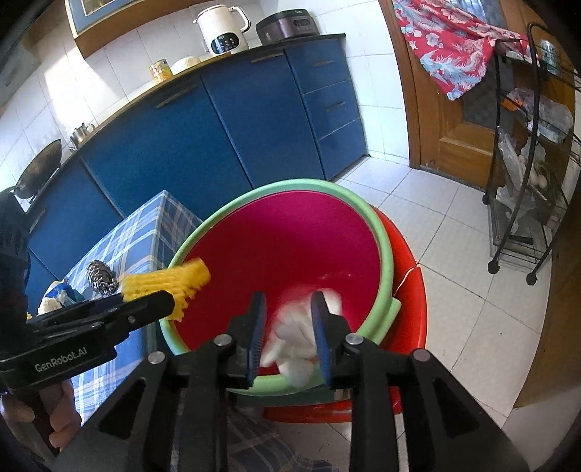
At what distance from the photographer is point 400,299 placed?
18.5 centimetres

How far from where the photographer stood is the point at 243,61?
60.4 centimetres

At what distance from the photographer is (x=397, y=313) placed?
7.12 inches

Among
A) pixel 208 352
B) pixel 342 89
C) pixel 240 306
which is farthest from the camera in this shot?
pixel 342 89

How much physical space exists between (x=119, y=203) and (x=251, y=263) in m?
0.562

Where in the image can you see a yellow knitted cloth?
[170,283]

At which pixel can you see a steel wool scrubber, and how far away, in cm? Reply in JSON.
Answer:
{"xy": [100, 274], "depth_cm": 22.6}

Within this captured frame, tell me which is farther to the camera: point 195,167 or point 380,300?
point 195,167

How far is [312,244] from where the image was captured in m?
0.331

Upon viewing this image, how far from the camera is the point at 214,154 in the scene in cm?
71.9

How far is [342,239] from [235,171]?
637 millimetres

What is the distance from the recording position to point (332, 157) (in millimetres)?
1091

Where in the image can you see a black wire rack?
(523, 181)

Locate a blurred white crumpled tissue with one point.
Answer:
[297, 341]

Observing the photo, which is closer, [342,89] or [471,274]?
[471,274]

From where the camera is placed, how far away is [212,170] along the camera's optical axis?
0.741m

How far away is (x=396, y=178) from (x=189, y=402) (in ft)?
4.043

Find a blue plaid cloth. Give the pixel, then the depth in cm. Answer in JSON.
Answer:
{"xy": [145, 232], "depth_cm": 31.0}

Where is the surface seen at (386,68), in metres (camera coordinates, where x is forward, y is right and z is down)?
(0.760, 0.471, -0.828)

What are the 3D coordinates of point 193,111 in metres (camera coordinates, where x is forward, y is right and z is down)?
(0.601, -0.316, -0.427)

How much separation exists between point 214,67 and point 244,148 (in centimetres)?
34.0

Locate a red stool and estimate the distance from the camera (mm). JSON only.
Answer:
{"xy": [410, 301], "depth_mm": 175}

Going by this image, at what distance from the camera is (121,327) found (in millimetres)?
93
